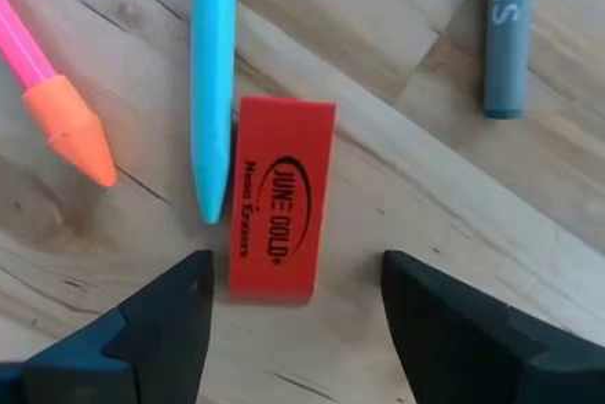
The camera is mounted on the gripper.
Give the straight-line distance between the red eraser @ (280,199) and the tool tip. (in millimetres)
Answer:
Approximately 21 millimetres.
